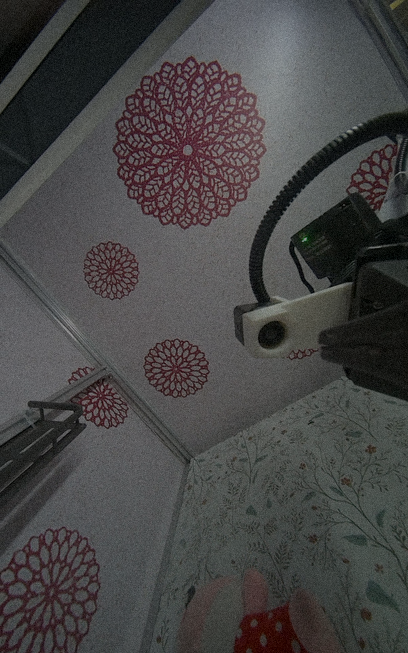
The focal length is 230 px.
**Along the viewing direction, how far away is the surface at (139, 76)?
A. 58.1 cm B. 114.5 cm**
A. 58.1 cm

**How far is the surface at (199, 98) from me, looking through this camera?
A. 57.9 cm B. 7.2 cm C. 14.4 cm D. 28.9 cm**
A. 57.9 cm

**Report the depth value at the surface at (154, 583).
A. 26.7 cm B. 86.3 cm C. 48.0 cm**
C. 48.0 cm

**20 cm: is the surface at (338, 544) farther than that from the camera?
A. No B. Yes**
B. Yes

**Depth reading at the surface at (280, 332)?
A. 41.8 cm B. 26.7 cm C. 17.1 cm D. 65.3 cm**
C. 17.1 cm

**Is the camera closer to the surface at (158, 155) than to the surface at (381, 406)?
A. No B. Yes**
A. No

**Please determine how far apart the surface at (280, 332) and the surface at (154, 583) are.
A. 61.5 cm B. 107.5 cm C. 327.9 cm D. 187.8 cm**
A. 61.5 cm

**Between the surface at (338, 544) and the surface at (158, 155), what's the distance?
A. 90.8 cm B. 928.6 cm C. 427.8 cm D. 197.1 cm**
A. 90.8 cm

